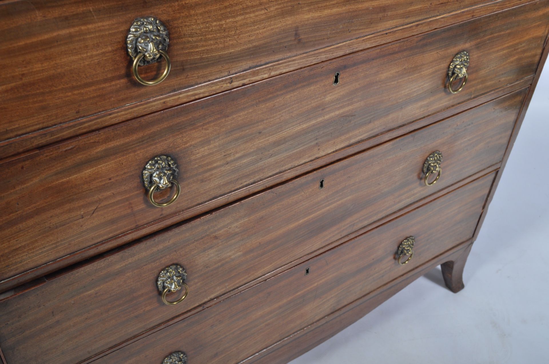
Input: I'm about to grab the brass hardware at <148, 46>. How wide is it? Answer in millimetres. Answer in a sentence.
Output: The real-world width of the brass hardware at <148, 46> is close to 43 millimetres.
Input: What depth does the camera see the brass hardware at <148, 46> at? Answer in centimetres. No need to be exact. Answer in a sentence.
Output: Measured from the camera, the brass hardware at <148, 46> is 84 centimetres away.
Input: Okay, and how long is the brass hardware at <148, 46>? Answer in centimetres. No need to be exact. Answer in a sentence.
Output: The estimated length of the brass hardware at <148, 46> is 7 centimetres.
